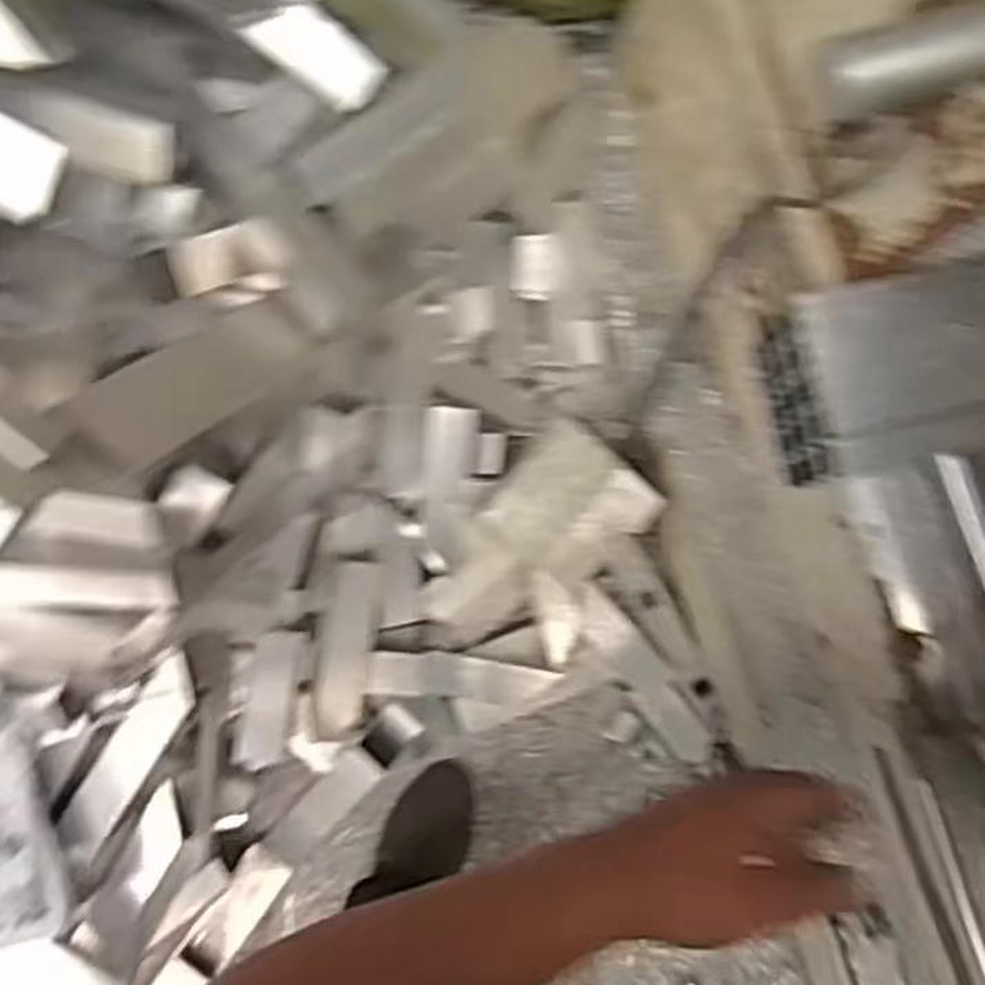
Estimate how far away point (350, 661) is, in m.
1.177
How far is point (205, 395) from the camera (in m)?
0.979
